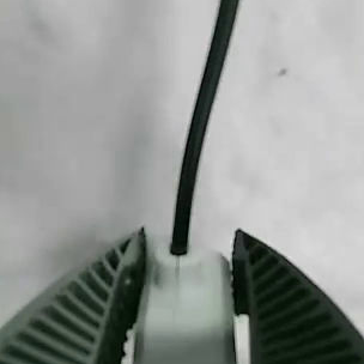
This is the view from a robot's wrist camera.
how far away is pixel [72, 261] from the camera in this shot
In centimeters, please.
15.5 cm.
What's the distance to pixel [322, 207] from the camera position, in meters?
0.143 m.
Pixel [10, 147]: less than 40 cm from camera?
Yes.
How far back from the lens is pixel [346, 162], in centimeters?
13.7 cm.
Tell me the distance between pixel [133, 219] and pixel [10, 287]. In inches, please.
1.7 in.
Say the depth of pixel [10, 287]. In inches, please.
6.3 in.
